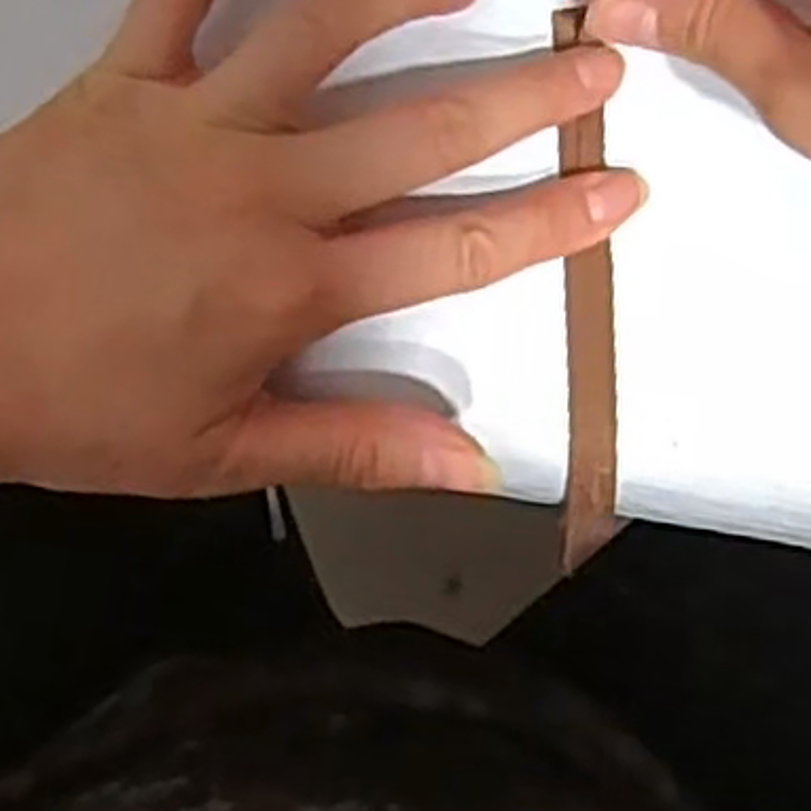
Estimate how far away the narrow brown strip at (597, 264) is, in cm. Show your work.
Edges: (582, 8), (590, 561)
Real size ≈ 13.3 cm
Apparent size = √((590 − 582)² + (561 − 8)²) = 553 px
Focal length ≈ 1380 px
Distance = focal length × real size / apparent size = 1380 × 13.3 / 553 = 33.2 cm
